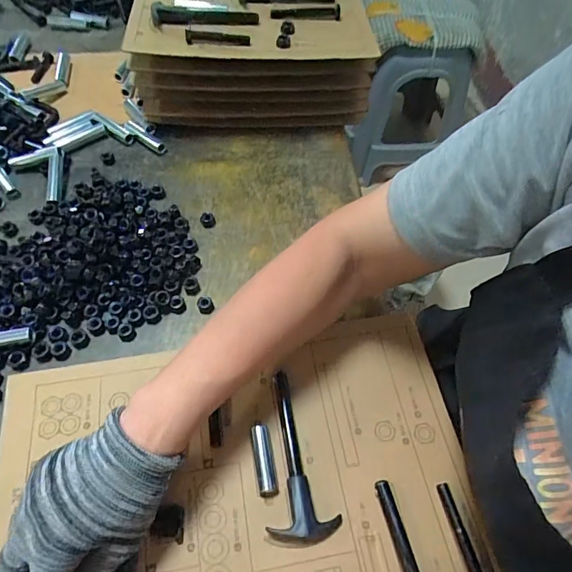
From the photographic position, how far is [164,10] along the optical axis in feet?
1.723

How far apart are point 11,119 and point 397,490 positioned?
63.1 centimetres

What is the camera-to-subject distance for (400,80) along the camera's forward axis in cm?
139.2

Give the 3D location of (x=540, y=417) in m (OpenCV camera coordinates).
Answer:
(0.147, 0.076, 0.248)

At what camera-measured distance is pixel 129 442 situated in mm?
278

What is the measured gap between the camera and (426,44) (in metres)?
1.305

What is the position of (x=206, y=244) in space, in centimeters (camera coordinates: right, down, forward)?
(-9.1, -4.7, 48.8)

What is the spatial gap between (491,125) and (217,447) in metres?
0.311

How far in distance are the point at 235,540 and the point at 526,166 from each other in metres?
0.321

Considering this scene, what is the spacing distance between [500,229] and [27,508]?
335 mm

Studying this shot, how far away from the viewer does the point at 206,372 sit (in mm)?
298

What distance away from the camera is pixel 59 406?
0.376 meters

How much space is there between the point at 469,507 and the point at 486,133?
0.276m

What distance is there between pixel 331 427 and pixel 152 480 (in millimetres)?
155

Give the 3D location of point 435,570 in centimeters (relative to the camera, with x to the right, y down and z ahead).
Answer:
(11.0, 21.0, 31.6)

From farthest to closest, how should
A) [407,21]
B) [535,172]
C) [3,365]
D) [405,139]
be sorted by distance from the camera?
[405,139] > [407,21] > [3,365] > [535,172]

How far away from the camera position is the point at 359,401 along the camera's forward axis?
38.3cm

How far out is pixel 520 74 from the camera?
193.9 cm

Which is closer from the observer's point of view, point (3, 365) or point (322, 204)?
point (3, 365)

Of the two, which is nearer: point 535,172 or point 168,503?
point 535,172

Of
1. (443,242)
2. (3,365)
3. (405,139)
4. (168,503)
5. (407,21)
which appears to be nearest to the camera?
(443,242)

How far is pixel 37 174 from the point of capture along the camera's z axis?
1.752 ft
